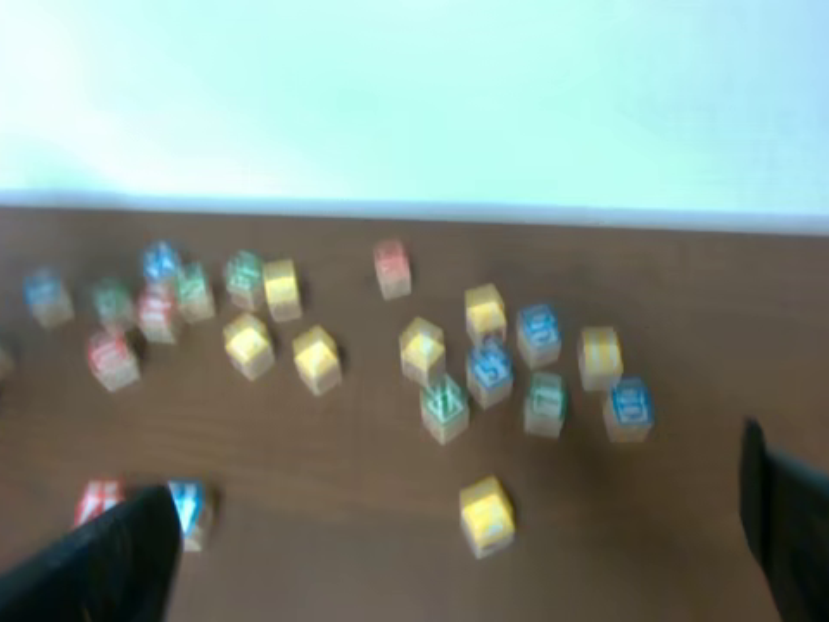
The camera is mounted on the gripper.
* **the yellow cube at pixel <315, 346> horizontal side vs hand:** Left.
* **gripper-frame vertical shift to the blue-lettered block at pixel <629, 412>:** Down: 7.9 inches.
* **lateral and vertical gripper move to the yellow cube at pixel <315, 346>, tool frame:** Left: 4.6 inches and down: 6.7 inches.
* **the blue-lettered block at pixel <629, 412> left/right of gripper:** Right.
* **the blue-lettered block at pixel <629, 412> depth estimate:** 18.3 inches.
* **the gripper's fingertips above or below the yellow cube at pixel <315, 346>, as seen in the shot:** Below.
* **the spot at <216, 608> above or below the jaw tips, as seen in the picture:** Below.
